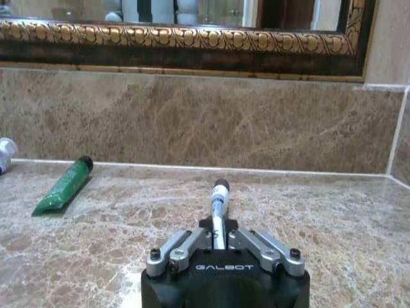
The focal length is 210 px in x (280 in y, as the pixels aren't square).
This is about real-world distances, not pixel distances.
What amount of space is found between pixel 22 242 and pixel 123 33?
249 millimetres

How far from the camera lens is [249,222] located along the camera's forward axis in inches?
9.97

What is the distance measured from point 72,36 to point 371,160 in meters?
0.540

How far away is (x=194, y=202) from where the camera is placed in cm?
28.7

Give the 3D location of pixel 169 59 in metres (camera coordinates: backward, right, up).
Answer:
(-0.344, -0.062, 0.123)

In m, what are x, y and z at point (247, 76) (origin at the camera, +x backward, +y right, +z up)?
(-0.352, 0.068, 0.103)

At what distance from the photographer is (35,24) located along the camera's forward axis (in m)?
0.330

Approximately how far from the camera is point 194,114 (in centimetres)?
36.5

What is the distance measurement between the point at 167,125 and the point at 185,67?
0.082m

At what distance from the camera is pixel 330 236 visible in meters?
0.234

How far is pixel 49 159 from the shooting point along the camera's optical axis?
38.3 centimetres

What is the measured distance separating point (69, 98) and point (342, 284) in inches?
17.06

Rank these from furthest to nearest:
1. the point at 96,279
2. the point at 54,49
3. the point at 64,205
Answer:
the point at 54,49
the point at 64,205
the point at 96,279

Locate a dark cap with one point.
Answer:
(222, 183)

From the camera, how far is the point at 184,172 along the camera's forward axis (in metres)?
0.367

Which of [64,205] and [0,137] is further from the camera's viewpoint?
[0,137]

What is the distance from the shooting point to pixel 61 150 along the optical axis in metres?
0.380

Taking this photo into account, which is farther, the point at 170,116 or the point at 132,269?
the point at 170,116
